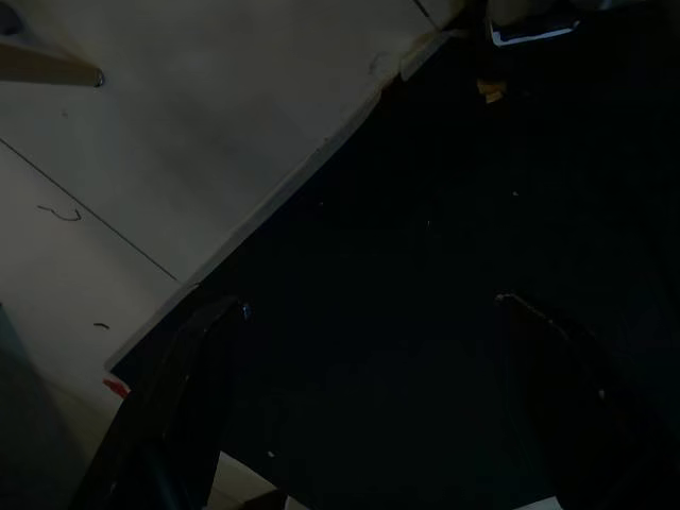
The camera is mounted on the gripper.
Taking depth into account, pixel x=400, y=38 and pixel x=304, y=487 are 101.5 centimeters apart.
When pixel x=206, y=125 and pixel x=400, y=38 are compared by camera distance, the farther is pixel x=206, y=125.
Pixel x=260, y=461 sits 104.5 centimeters from the camera.
By my estimate, pixel x=304, y=487 is 107.0 centimeters from the camera.
The camera sees pixel x=354, y=46 at a depth of 53.6 centimeters.
A straight line from pixel x=260, y=461 to pixel x=4, y=165 would be 81.4 centimeters long.
Pixel x=37, y=156 sits 69.5 centimeters from the camera.
